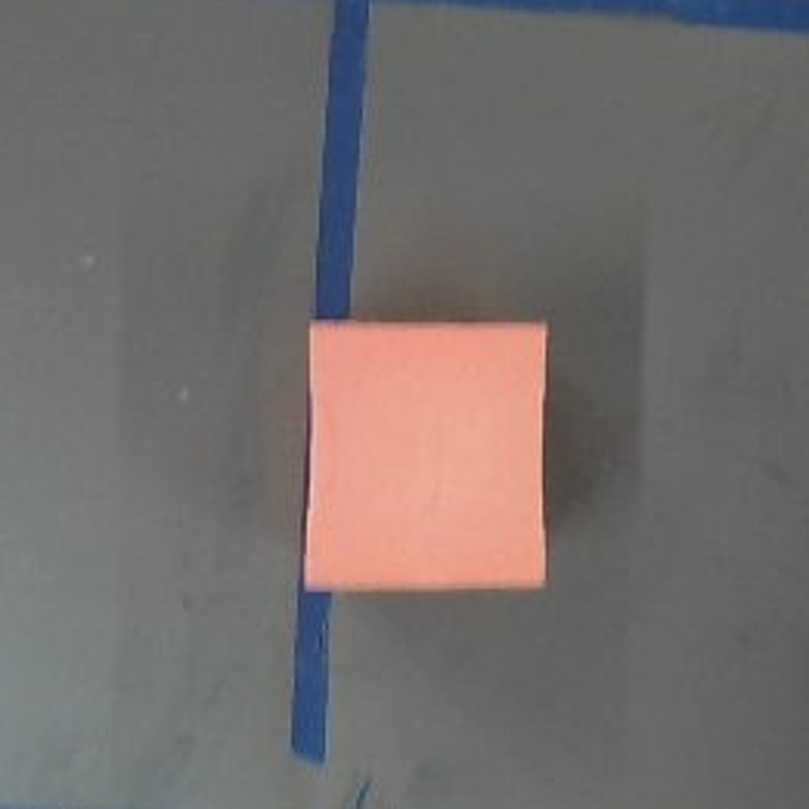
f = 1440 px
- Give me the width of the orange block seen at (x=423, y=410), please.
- 5.6 cm
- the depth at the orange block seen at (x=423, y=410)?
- 35.0 cm
